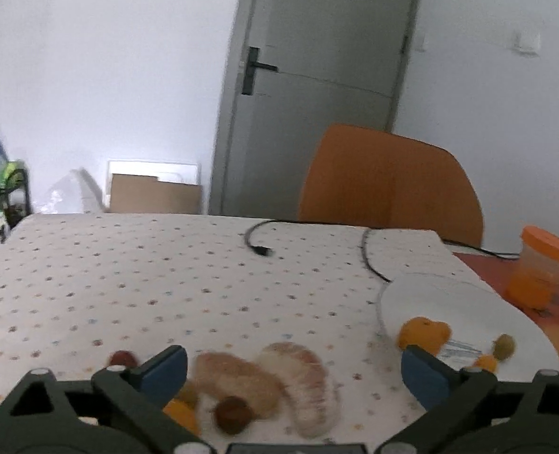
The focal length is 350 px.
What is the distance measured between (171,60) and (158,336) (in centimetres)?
147.3

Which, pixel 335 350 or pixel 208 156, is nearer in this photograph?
pixel 335 350

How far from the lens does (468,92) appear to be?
1150mm

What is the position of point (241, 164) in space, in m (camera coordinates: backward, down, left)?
(-1.645, -0.294, 0.178)

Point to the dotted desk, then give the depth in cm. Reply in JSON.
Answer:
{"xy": [158, 281], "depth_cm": 34.2}

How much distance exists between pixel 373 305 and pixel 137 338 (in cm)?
24.0

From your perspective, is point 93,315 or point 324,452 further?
point 93,315

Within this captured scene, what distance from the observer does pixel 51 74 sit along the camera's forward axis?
129.1 centimetres

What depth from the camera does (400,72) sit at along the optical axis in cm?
158.7

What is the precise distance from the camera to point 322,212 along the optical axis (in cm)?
67.9

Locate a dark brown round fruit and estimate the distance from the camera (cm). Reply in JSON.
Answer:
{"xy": [232, 414], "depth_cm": 19.2}

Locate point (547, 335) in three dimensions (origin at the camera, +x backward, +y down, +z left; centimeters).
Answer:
(-35.4, 13.5, -35.9)

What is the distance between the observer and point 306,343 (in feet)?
0.947

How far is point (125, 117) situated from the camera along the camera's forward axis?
1.462m

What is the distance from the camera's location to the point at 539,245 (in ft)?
1.283

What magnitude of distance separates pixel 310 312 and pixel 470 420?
0.269 meters

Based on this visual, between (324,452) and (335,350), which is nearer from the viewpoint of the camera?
(324,452)

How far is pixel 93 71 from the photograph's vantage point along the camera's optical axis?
1.343m

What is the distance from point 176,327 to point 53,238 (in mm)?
241

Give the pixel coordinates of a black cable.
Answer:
(364, 256)
